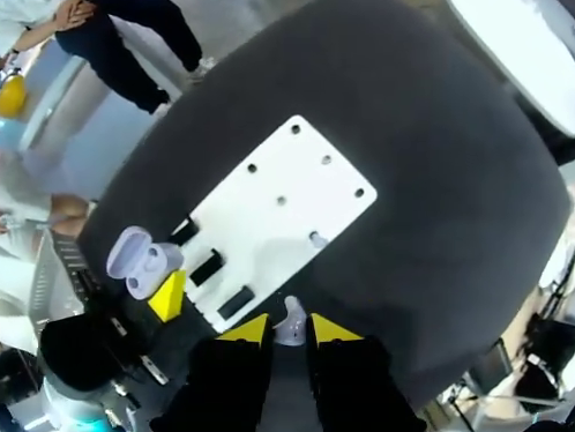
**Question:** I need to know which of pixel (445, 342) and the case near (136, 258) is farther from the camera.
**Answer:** pixel (445, 342)

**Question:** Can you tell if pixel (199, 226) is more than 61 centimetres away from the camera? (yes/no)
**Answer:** no

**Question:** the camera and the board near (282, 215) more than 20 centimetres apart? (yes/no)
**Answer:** yes

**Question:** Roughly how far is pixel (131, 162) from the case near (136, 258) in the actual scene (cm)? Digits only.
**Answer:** 30.1

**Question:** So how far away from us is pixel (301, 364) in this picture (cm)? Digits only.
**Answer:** 29.6

